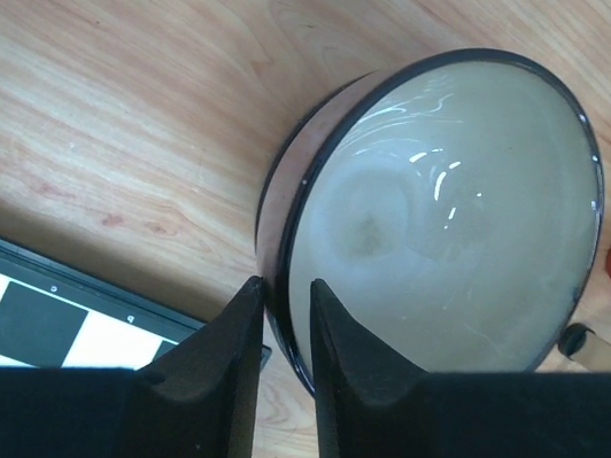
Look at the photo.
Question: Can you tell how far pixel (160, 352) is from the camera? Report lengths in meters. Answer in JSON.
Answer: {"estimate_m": 0.232}

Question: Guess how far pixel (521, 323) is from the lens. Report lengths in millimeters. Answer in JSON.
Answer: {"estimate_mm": 188}

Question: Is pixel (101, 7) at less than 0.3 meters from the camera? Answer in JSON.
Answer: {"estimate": true}

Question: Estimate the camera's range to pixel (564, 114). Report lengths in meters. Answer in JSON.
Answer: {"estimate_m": 0.163}

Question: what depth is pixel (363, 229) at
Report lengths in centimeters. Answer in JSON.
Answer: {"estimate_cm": 18.1}

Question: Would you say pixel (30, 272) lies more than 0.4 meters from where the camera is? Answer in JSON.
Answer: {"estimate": false}

